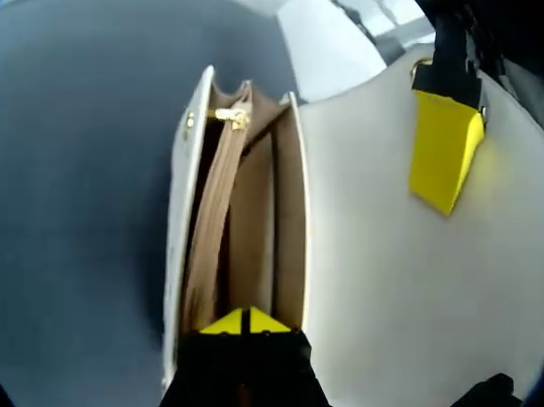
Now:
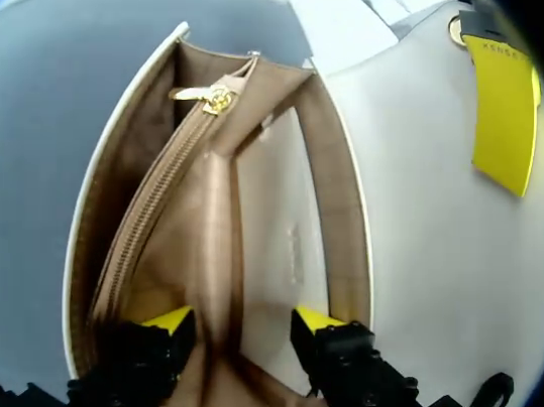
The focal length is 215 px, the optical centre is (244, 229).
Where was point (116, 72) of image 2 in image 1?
[112, 86]
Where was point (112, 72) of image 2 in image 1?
[109, 85]
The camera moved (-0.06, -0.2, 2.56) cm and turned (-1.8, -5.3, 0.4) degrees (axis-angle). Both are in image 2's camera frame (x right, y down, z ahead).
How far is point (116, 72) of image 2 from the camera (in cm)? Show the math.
Match in image 1: (112, 86)
Lens distortion: too large to triangulate
Estimated depth ~ 13.8 cm
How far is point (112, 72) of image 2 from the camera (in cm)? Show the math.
Match in image 1: (109, 85)
Lens distortion: too large to triangulate
Estimated depth ~ 13.6 cm
